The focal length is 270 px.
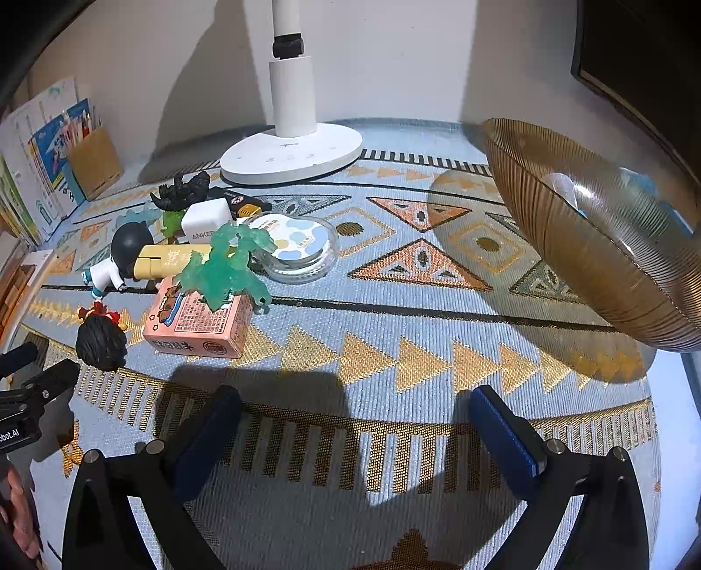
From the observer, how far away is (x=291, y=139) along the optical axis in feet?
0.83

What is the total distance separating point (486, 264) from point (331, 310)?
10.5 centimetres

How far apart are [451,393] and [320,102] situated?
36.7cm

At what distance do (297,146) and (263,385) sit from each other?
23.7 centimetres

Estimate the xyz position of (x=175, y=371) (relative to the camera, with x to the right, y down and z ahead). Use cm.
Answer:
(-9.3, 3.1, 11.7)

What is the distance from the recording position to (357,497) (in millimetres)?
87

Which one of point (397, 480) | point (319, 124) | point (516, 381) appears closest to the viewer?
point (397, 480)

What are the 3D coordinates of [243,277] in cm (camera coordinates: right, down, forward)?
(-5.1, -1.6, 11.8)

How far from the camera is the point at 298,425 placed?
10.5 centimetres

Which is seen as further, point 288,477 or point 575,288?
point 575,288

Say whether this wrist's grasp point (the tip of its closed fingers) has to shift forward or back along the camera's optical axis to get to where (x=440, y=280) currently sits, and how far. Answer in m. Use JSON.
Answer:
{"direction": "forward", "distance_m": 0.022}

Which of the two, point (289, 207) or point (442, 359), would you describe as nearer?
point (442, 359)

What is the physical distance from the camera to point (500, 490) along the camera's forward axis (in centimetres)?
8.4

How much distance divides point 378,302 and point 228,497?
0.12m

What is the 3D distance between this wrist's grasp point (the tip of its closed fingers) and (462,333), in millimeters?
60

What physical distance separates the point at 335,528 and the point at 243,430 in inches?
2.23

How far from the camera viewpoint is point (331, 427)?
105 millimetres

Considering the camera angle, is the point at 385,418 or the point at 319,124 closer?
the point at 385,418

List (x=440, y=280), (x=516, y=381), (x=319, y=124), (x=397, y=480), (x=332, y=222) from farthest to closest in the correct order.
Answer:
(x=319, y=124) > (x=332, y=222) > (x=440, y=280) > (x=516, y=381) > (x=397, y=480)

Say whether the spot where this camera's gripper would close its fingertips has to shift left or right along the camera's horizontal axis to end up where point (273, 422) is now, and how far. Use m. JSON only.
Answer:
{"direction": "left", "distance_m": 0.035}

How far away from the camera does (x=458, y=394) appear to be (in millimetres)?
112

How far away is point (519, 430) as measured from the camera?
0.07m

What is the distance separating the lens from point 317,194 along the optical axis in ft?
0.68

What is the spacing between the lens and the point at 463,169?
242 mm

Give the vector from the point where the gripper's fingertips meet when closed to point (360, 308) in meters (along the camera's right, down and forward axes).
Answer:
(0.003, -0.038, 0.011)

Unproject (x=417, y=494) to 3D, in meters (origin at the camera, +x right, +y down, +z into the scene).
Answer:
(0.025, 0.072, 0.087)

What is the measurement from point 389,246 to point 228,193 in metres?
0.14
